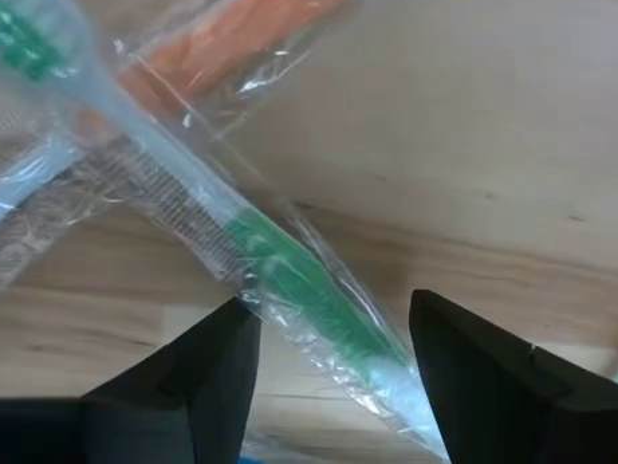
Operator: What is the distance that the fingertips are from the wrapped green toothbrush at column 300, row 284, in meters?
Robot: 0.014 meters
